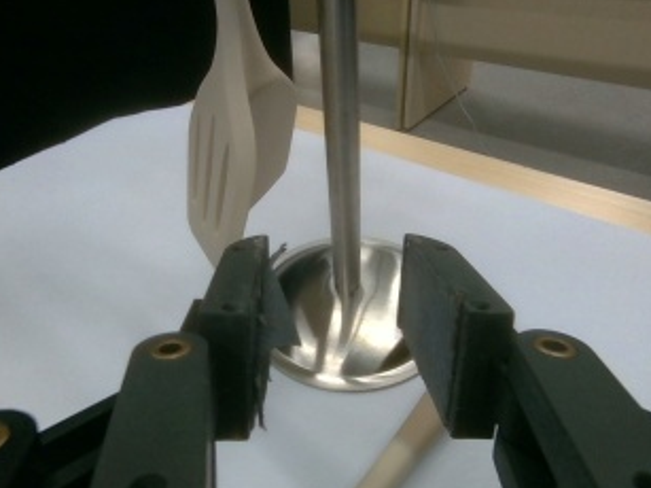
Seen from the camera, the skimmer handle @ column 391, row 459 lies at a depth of 23.7 centimeters.
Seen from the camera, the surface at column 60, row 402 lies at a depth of 28.3 centimeters.
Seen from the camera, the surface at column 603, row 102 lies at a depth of 198.3 centimeters.
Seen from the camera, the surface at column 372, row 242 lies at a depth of 38.1 centimeters.
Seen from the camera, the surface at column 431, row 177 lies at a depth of 46.5 centimeters.
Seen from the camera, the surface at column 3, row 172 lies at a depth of 50.3 centimeters.
